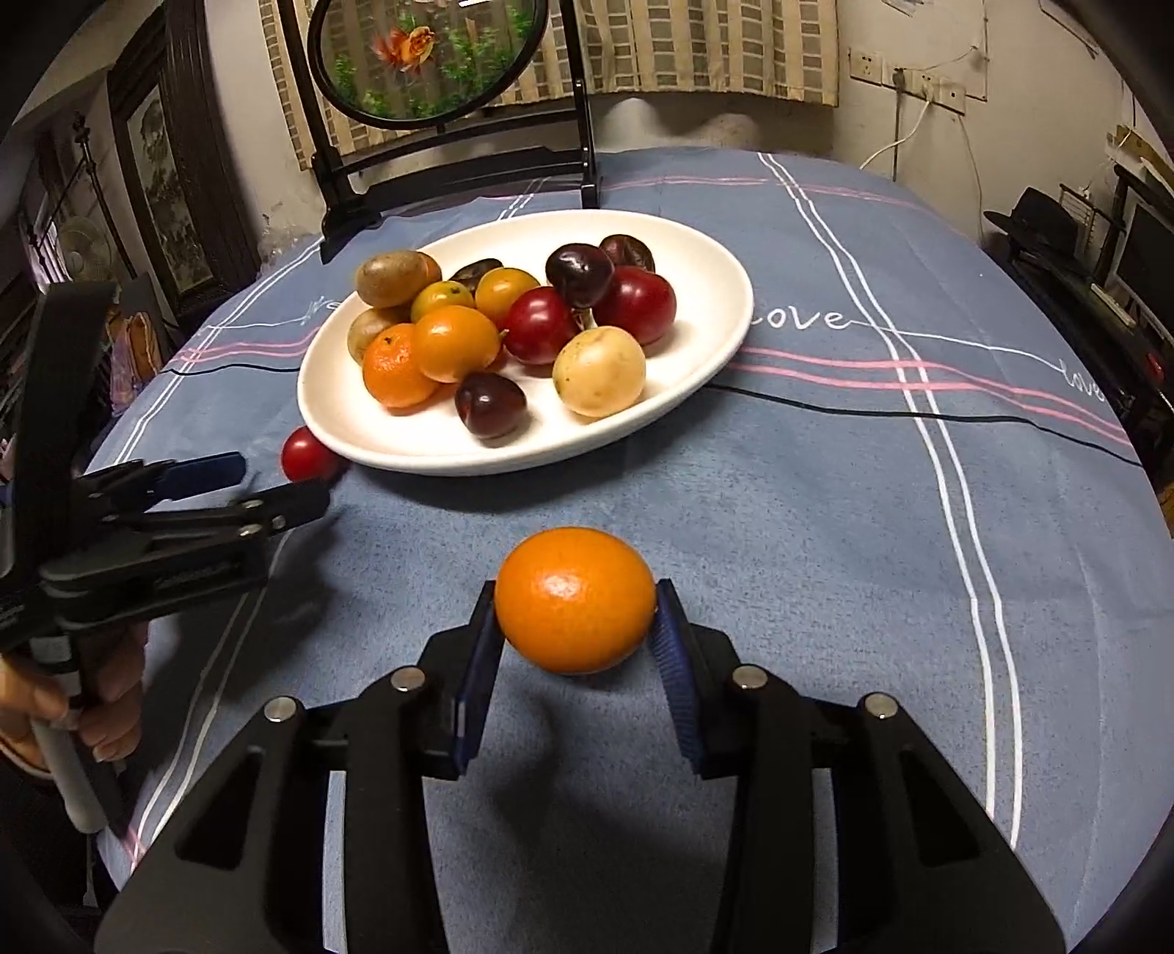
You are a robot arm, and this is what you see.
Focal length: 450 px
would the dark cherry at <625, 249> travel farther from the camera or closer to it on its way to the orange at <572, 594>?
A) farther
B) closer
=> B
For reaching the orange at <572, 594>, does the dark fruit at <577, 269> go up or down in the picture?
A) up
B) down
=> B
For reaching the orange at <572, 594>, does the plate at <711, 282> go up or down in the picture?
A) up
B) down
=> B
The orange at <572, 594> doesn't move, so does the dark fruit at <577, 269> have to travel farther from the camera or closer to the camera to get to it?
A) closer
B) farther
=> A
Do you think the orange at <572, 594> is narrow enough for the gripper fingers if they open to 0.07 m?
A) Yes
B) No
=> A
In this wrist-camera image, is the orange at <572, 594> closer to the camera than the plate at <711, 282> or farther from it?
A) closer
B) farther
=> A
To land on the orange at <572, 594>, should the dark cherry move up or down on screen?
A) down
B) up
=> A
